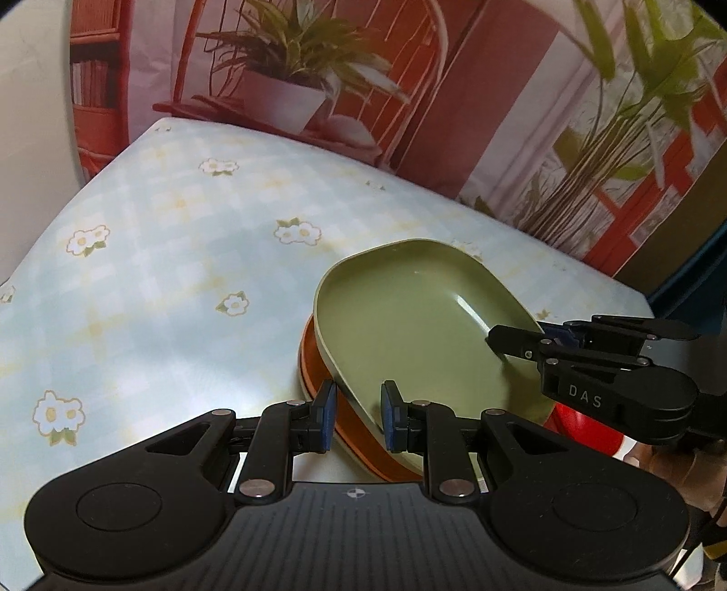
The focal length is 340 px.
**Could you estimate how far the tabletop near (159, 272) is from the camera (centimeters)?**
23.4 centimeters from the camera.

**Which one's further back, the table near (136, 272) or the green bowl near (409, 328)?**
The table sits farther back.

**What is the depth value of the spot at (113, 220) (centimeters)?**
24.7 centimeters, roughly.

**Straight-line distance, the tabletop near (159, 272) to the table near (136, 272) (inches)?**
The distance is about 0.8 inches.

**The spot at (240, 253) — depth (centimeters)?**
Approximately 27.1 centimeters.

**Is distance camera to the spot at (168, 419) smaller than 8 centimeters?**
Nope.

